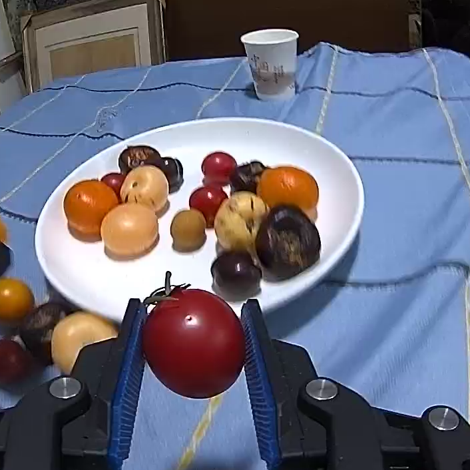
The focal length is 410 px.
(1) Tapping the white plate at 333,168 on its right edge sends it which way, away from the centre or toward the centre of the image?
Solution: Toward the centre.
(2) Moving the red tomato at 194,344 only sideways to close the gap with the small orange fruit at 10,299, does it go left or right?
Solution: Left.
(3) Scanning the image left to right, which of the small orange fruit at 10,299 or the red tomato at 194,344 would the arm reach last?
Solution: The red tomato.
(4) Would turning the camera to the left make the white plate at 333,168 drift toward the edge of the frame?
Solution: Yes.
